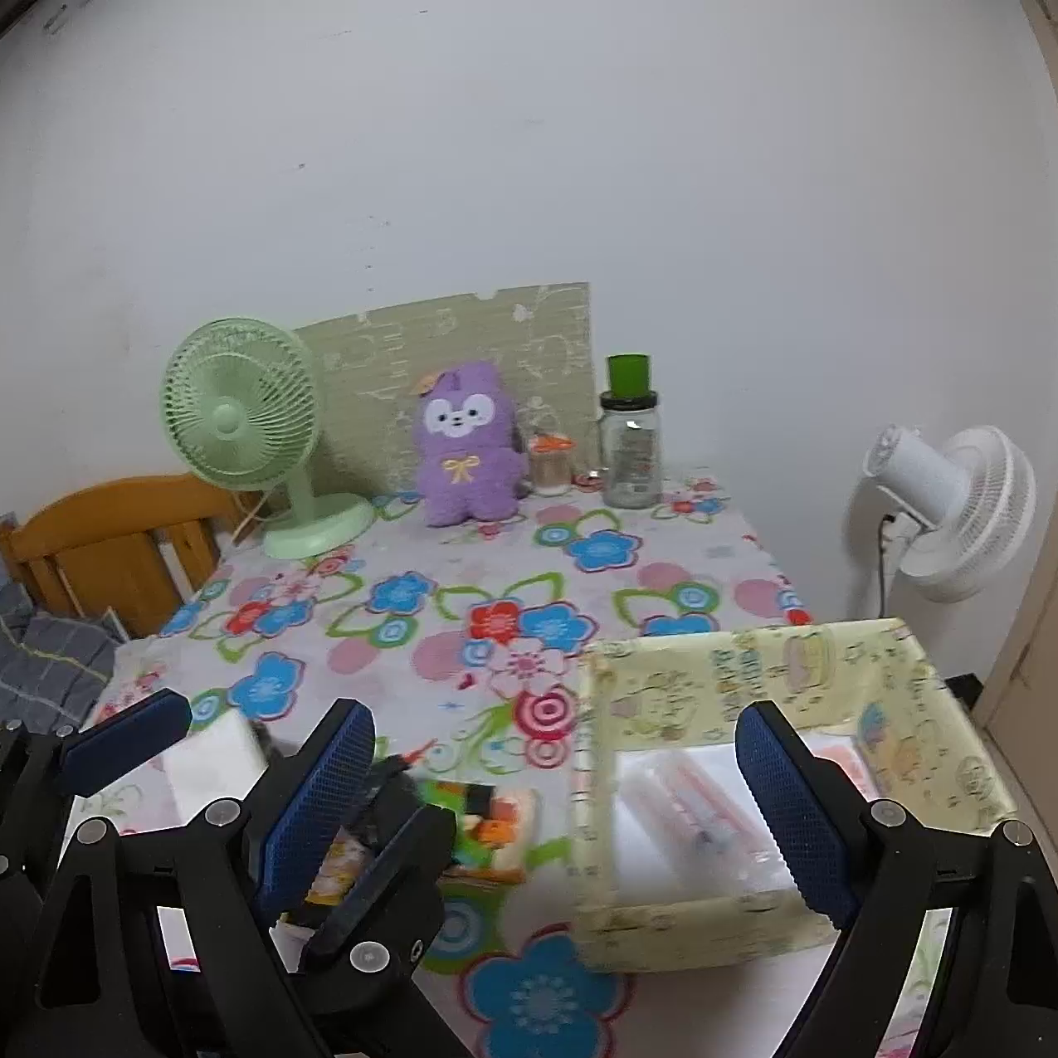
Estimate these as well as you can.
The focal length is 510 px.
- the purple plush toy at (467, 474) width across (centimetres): 12.5
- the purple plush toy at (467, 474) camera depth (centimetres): 61.4
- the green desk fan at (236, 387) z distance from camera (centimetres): 45.5
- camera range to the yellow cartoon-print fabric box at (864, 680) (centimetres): 26.9
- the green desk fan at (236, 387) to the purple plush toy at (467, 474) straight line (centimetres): 29.9
